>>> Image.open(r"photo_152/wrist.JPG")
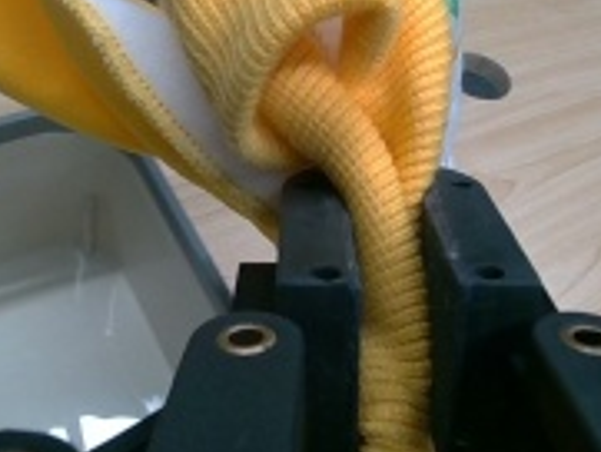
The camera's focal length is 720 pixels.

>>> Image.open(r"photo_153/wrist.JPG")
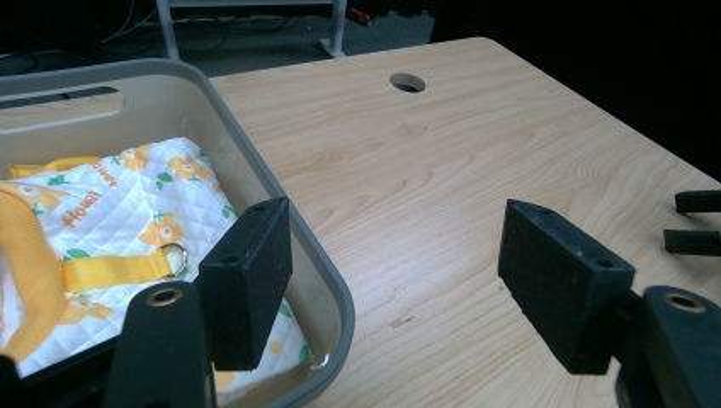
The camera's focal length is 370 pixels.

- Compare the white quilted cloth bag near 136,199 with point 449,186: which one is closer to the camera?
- the white quilted cloth bag near 136,199
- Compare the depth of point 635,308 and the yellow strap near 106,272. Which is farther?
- the yellow strap near 106,272
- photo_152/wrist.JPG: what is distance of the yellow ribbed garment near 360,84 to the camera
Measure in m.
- 0.103 m
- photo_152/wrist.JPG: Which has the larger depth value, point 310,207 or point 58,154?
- point 58,154
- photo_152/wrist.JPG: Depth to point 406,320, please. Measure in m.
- 0.093 m
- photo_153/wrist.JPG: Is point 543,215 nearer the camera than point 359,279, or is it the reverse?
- point 543,215
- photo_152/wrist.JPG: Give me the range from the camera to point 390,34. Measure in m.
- 0.096 m
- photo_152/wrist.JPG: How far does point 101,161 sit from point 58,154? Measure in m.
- 0.018 m
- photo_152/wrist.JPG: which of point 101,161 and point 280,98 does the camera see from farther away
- point 101,161
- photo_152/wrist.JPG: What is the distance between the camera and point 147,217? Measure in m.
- 0.297 m
